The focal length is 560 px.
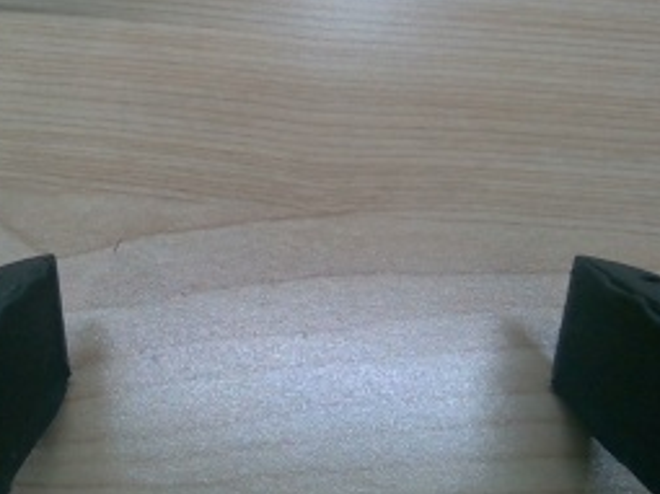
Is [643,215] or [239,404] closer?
[239,404]

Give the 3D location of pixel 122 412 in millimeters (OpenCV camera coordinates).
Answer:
(-36, 29, 95)

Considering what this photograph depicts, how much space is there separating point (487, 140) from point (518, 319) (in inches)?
1.67

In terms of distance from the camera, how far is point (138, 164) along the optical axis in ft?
0.389

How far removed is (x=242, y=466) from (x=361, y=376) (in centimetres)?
2.6

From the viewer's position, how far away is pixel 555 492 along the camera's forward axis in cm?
9.9

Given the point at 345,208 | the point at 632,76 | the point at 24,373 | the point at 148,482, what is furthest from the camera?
the point at 632,76

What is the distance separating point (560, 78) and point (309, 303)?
0.282ft

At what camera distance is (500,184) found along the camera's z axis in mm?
127

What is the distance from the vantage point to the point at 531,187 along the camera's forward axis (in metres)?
0.128

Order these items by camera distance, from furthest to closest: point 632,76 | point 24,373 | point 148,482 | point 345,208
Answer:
point 632,76, point 345,208, point 148,482, point 24,373

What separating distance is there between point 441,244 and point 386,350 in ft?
0.085

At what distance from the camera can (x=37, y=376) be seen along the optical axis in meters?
0.074

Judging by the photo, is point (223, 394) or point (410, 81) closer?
point (223, 394)

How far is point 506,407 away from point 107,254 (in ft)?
0.263

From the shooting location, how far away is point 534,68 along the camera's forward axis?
0.144 metres

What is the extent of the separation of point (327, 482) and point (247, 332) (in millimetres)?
30

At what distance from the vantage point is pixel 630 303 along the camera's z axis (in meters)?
0.077

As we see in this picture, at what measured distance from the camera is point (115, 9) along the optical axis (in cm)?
13.9

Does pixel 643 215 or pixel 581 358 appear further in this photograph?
pixel 643 215

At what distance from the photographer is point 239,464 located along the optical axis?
0.307 ft

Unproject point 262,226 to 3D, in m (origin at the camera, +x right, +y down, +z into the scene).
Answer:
(-0.014, -0.004, 0.115)

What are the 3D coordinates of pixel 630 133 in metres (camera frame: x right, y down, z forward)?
(0.068, -0.026, 0.138)
